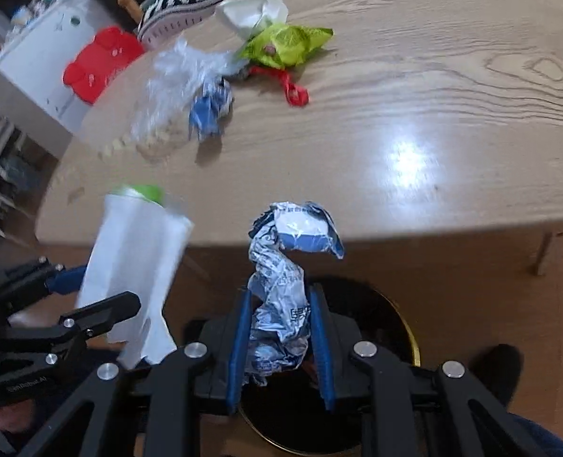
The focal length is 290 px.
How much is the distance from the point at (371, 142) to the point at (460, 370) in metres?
0.172 m
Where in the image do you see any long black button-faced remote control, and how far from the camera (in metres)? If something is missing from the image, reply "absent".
absent
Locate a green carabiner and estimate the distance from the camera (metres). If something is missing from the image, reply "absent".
absent
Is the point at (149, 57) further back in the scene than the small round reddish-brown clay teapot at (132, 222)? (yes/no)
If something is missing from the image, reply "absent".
absent
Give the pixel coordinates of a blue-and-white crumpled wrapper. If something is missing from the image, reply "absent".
(283, 293)
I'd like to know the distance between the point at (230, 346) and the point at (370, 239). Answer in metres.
0.119 m
